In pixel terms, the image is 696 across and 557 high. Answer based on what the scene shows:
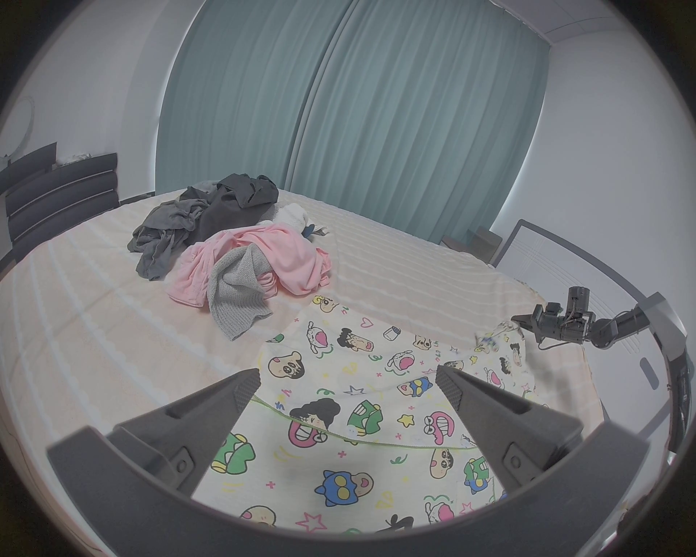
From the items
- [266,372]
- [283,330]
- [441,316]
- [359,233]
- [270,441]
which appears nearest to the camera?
[270,441]

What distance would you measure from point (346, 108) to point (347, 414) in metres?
1.591

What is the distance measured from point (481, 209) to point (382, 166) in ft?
3.039

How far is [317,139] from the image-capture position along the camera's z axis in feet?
3.819

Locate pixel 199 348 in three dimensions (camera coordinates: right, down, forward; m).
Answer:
(-0.196, 0.093, 0.200)

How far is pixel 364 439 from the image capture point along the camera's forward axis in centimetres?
17.4

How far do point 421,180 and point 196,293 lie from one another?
1.490 meters

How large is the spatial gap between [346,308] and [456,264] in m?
0.803

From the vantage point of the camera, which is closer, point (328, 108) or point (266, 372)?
point (266, 372)

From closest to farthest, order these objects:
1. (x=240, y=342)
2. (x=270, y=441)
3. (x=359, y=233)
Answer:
(x=270, y=441)
(x=240, y=342)
(x=359, y=233)

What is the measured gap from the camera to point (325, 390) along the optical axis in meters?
0.218

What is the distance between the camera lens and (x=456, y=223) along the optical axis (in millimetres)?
1456

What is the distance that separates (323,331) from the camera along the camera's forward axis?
0.297 m

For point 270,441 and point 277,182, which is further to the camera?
point 277,182

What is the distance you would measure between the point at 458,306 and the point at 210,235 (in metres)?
0.692

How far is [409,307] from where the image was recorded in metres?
0.447

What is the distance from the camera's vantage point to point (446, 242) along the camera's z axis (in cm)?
147.6

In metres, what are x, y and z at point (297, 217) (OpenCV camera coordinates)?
(-0.127, -0.154, 0.455)

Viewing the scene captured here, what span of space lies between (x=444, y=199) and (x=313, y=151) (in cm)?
106.8

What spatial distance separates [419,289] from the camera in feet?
1.814

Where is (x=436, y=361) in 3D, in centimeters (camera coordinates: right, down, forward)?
(16.7, 15.5, 31.4)

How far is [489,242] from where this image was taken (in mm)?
1236
